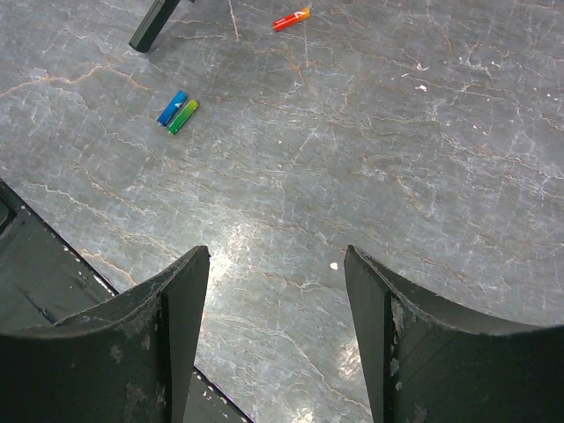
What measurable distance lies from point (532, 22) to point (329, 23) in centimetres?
20.9

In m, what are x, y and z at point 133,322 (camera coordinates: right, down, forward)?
(-0.032, 0.024, 0.074)

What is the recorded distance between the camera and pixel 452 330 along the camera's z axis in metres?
0.061

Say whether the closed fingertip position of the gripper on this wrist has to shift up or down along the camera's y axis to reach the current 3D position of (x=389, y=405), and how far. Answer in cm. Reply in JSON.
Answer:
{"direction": "down", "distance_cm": 3.5}

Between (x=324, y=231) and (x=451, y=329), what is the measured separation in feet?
0.870

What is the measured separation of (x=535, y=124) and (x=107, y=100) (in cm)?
45.2

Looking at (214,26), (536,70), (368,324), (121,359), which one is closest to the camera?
(121,359)

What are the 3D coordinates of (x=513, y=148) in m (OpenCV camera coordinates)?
(0.221, -0.060, 0.323)

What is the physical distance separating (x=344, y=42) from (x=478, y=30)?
13.9 cm

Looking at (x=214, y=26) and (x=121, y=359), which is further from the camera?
(x=214, y=26)

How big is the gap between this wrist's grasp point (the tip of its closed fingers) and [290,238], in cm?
18.1

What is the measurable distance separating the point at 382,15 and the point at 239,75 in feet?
0.561

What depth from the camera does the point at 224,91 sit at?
37.8 centimetres

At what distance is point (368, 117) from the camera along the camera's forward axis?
0.349 m

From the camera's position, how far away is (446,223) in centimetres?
31.5

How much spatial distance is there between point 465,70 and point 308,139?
175mm

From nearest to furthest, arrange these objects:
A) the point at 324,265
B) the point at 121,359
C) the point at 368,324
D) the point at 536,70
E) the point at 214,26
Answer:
the point at 121,359 → the point at 368,324 → the point at 324,265 → the point at 536,70 → the point at 214,26

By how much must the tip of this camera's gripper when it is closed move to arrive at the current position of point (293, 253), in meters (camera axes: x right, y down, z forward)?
(0.015, 0.021, 0.176)

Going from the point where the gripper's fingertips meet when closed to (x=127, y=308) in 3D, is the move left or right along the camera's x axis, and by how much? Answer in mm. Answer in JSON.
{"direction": "left", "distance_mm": 35}

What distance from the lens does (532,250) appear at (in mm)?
300

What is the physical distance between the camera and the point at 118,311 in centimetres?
8.2

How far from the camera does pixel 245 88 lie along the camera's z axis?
376mm

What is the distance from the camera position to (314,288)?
31.6 cm

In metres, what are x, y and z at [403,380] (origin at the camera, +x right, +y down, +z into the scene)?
(0.030, 0.041, 0.083)

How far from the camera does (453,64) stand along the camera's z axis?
1.155ft

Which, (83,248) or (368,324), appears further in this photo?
(83,248)

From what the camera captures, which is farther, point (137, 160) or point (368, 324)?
point (137, 160)
